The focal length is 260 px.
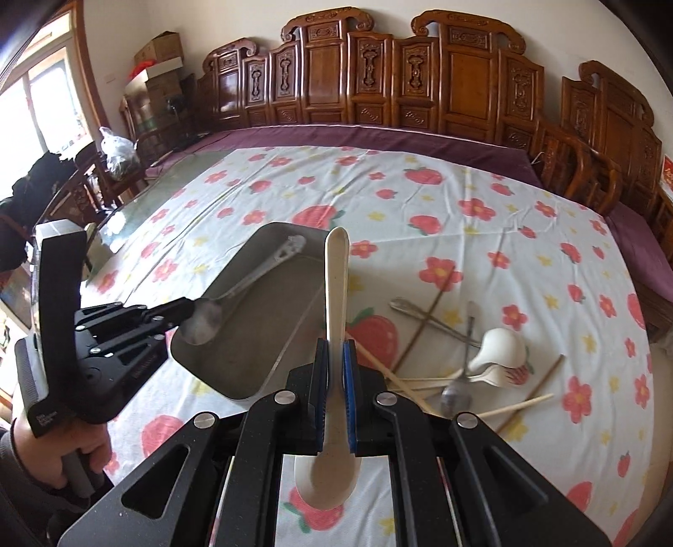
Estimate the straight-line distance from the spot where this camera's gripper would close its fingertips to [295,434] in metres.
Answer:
0.063

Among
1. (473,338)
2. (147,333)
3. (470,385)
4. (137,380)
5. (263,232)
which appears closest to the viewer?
(137,380)

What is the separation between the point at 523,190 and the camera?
0.426m

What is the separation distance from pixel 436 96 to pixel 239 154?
87.5 cm

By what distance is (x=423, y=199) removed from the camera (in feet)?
1.369

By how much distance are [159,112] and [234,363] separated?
1941mm

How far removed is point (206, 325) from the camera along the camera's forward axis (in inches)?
8.64

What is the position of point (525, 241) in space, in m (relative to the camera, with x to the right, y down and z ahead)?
(0.306, -0.068, 0.330)

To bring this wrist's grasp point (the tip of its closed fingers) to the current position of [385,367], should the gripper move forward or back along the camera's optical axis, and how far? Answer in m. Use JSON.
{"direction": "forward", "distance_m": 0.112}

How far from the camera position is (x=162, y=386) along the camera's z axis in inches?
9.59

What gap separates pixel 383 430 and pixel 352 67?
1.382m

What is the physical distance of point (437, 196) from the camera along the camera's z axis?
1.378 ft

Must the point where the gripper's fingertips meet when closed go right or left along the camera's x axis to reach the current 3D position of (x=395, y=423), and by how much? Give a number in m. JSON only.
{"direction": "right", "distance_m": 0.017}

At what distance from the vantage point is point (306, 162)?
1.839 ft

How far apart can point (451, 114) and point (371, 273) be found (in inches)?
40.76

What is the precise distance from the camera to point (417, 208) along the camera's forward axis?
401 millimetres

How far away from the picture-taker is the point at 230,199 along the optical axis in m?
0.494

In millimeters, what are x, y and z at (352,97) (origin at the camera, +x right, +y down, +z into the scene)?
(84, -907, 1023)

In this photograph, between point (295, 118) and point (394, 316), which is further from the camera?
point (295, 118)

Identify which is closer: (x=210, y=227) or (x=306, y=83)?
(x=210, y=227)

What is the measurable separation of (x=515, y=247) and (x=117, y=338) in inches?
18.71

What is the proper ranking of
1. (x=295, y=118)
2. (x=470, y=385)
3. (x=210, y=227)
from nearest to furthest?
(x=470, y=385) < (x=210, y=227) < (x=295, y=118)

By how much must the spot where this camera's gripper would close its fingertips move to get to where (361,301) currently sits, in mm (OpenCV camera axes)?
(29, -16, 166)

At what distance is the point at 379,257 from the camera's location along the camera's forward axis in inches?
13.28

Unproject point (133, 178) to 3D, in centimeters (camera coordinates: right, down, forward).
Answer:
(-139.4, -72.9, 127.8)

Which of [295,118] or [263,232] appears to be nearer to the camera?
[263,232]
